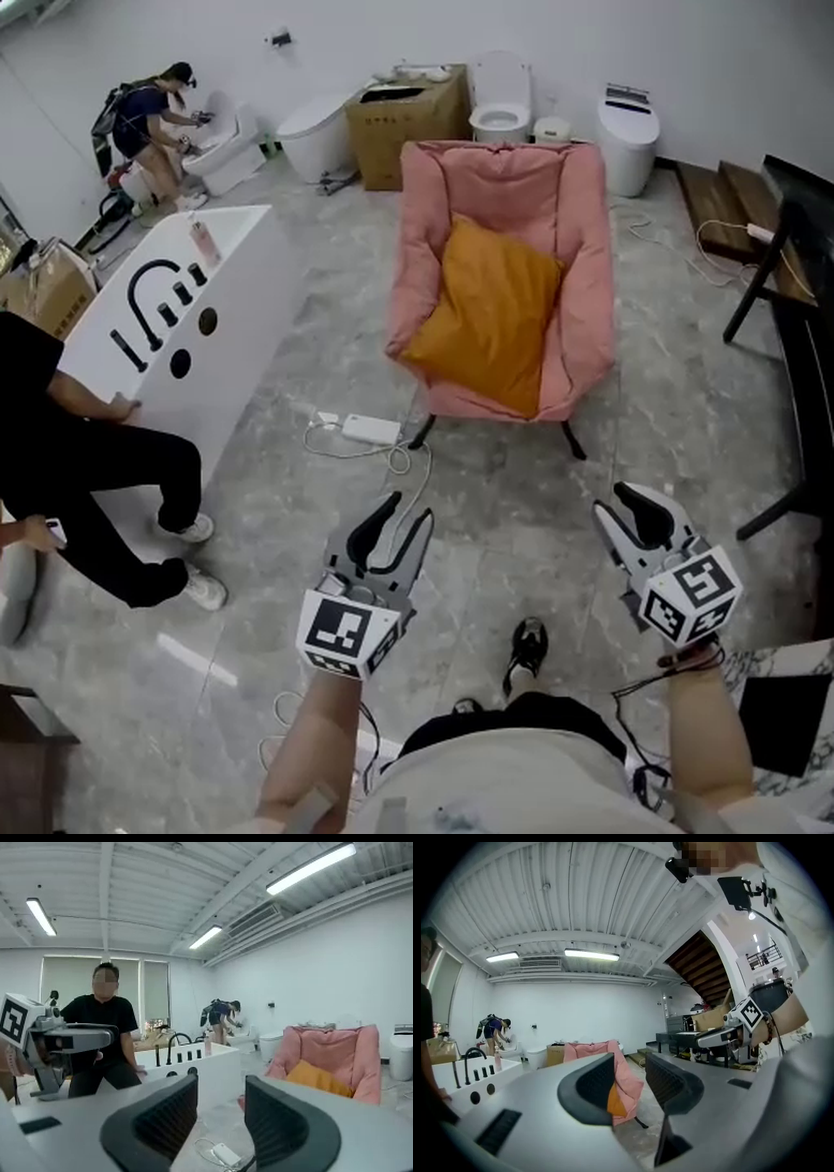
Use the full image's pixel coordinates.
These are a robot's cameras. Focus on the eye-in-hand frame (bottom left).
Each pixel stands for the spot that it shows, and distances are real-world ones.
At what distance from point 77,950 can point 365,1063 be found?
214.43 inches

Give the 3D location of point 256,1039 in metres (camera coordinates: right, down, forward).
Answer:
(1.141, 0.756, 3.549)

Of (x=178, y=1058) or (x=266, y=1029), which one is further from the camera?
(x=266, y=1029)

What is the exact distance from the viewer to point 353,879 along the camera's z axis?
1.463 m

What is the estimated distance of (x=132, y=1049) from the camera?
122.6 cm

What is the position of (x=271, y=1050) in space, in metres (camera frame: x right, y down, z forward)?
(1.129, 0.769, 2.640)

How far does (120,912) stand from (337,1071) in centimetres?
368.8

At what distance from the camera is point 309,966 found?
261.8 centimetres

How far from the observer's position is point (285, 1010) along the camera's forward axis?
3094 millimetres

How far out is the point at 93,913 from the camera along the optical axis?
2471 millimetres

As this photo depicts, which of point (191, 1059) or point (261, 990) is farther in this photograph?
point (261, 990)

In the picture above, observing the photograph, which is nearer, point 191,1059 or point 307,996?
point 191,1059

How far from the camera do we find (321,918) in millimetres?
2219

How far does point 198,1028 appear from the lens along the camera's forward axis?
5.017 meters

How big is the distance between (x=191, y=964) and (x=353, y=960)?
426.2cm

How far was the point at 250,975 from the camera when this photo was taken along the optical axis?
3966 millimetres

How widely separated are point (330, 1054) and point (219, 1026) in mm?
2818
